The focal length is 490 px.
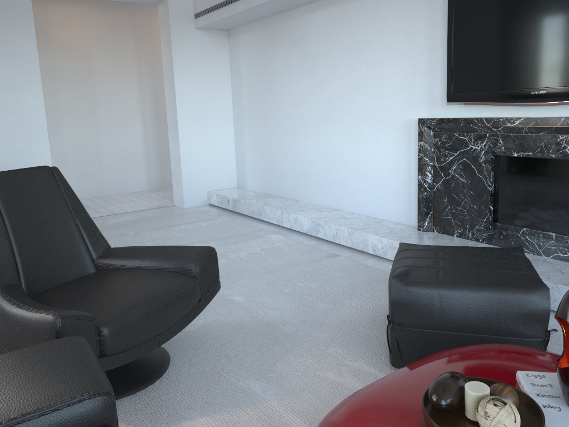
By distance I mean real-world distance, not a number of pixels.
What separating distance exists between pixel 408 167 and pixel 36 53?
11.1 ft

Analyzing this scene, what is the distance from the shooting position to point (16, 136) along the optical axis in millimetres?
4388

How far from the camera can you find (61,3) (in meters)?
5.89

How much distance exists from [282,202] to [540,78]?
2.58m

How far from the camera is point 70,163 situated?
615 centimetres

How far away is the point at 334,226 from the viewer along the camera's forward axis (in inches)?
144

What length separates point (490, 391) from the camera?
41.5 inches

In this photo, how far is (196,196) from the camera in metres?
5.43

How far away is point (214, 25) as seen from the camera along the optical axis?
5.03 metres

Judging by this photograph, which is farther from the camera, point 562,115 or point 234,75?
point 234,75

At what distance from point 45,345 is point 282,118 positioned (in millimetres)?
3676

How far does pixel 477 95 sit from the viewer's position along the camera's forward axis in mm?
2835

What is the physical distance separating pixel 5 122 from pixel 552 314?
4.39 metres

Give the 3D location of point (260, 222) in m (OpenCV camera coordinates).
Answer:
(-0.22, 0.26, 4.54)

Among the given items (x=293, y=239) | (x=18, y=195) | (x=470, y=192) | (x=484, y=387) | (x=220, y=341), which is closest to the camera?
(x=484, y=387)

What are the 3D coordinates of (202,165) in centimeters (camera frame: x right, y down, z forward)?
(-90, -31, 542)

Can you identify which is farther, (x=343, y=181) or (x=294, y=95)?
(x=294, y=95)

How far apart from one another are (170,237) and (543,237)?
2749 millimetres

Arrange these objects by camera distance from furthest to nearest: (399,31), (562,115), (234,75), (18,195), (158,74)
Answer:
(158,74) > (234,75) > (399,31) > (562,115) > (18,195)

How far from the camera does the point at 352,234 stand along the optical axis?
351 cm

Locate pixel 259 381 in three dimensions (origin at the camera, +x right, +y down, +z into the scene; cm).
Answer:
(-10, 71, 186)

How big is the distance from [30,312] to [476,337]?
1512 millimetres

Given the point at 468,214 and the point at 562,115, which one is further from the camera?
the point at 468,214
